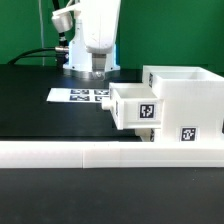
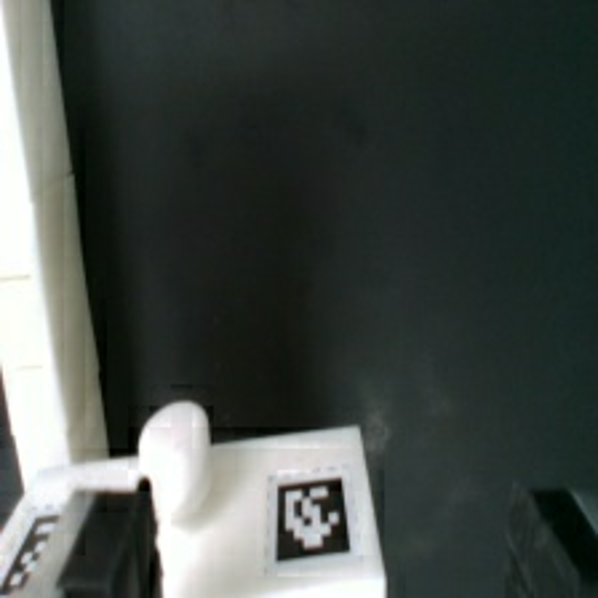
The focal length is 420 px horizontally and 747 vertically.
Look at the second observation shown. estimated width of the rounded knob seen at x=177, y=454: 1.9 cm.
